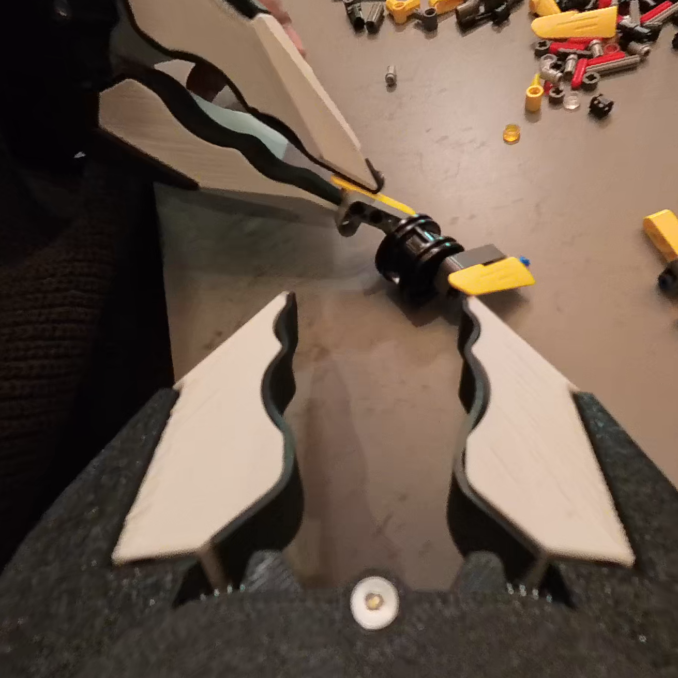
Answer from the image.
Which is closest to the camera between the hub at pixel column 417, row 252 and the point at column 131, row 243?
The hub at pixel column 417, row 252
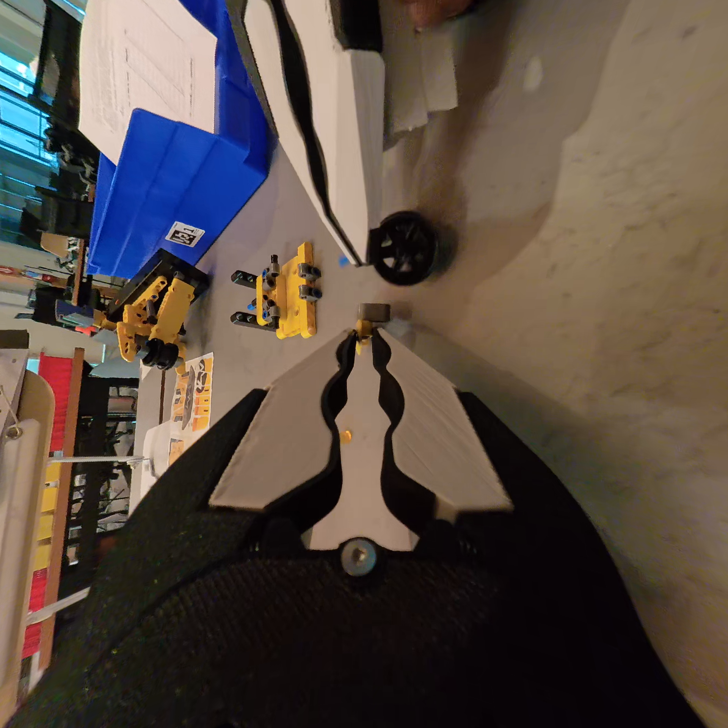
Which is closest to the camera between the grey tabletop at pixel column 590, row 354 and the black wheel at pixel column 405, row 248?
The grey tabletop
